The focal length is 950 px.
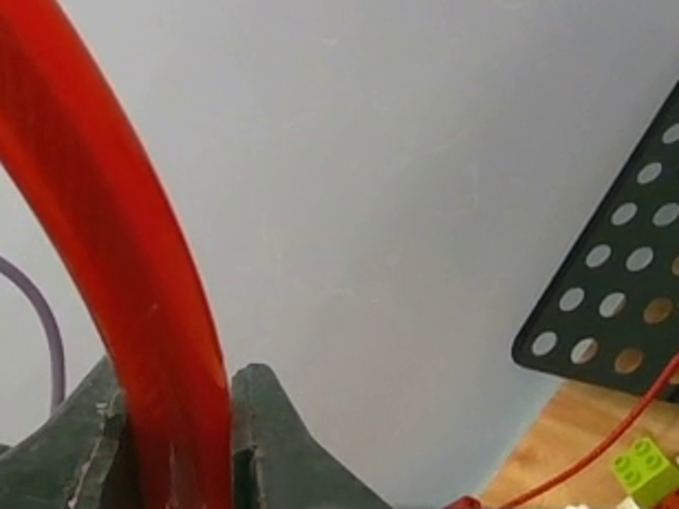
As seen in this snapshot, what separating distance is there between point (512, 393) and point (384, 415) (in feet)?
0.409

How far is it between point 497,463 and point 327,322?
0.210 m

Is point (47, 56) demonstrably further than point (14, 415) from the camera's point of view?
No

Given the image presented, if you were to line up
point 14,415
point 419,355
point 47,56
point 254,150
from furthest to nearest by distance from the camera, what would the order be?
1. point 419,355
2. point 254,150
3. point 14,415
4. point 47,56

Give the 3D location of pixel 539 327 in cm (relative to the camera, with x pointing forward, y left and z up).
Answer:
(78.2, -15.7, -5.8)

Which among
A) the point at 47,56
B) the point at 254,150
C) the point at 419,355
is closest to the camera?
the point at 47,56

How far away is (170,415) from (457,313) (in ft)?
2.412

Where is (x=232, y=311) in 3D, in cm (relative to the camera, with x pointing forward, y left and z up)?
(75.4, 8.7, -4.6)

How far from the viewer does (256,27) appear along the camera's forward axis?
740 millimetres

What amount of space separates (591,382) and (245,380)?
61.2cm

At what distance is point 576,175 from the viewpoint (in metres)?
0.870

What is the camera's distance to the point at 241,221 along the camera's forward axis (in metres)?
0.749

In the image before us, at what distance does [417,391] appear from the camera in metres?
0.825

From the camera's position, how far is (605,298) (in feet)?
2.461

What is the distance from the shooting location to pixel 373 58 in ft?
2.567

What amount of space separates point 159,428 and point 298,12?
26.61 inches

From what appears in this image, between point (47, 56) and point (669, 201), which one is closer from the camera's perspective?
point (47, 56)

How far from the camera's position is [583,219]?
0.876 m

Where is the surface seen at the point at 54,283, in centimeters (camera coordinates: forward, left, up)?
(68.8, 21.4, -2.1)

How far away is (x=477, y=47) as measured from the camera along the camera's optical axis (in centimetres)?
82.0

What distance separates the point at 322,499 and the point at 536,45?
0.800 metres

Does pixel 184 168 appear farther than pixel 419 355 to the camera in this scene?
No

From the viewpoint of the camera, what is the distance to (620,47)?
0.877m
